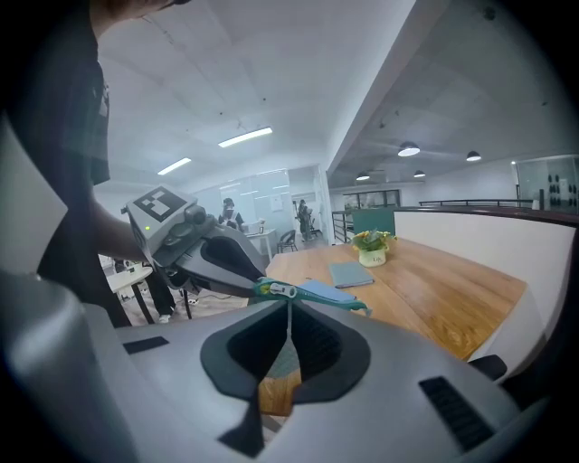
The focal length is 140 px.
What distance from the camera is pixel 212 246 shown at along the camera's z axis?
0.168 metres

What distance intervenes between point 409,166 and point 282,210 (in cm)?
492.3

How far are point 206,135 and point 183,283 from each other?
149.80 inches

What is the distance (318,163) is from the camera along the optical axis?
10.604 ft

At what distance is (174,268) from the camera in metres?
0.126

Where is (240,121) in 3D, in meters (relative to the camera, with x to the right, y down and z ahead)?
(-1.090, -2.404, 2.360)

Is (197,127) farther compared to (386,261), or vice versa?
(197,127)

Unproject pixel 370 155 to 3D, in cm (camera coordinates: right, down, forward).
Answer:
(272.5, -267.7, 392.1)

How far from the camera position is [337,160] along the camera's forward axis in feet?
8.771

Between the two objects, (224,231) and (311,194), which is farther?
(311,194)

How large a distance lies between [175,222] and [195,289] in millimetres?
110

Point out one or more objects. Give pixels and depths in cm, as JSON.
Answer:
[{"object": "silver zipper slider", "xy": [282, 290], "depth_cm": 12.9}]

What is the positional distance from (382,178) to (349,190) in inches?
50.29

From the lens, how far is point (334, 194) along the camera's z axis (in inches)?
175.00

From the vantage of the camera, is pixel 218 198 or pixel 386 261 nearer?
pixel 386 261

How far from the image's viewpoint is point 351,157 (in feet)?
13.209

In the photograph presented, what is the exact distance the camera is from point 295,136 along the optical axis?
10.135 feet

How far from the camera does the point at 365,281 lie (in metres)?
0.456
